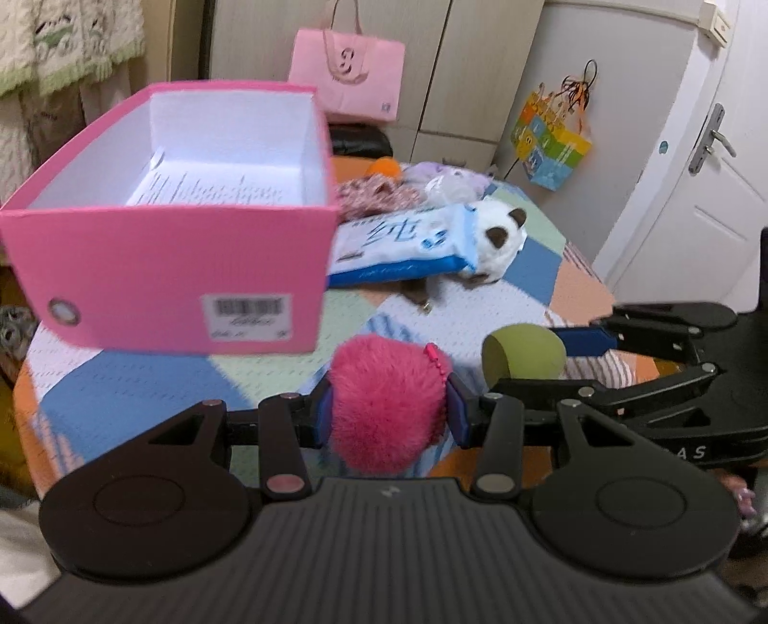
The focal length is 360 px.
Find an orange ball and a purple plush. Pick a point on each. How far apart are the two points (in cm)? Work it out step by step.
Orange ball: at (384, 168), depth ~ 39.3 cm
Purple plush: at (451, 180), depth ~ 35.9 cm
Offset in the image plane ~ 7.5 cm
Depth offset = 39.3 - 35.9 = 3.4 cm
Distance = sqrt(offset in the image plane**2 + depth offset**2) = sqrt(7.5**2 + 3.4**2) = 8.2 cm
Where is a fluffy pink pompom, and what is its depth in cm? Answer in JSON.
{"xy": [388, 401], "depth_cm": 13.0}
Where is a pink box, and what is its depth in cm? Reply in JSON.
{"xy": [183, 269], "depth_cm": 15.6}
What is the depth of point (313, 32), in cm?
77.1
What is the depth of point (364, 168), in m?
0.460
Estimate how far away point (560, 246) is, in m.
0.427
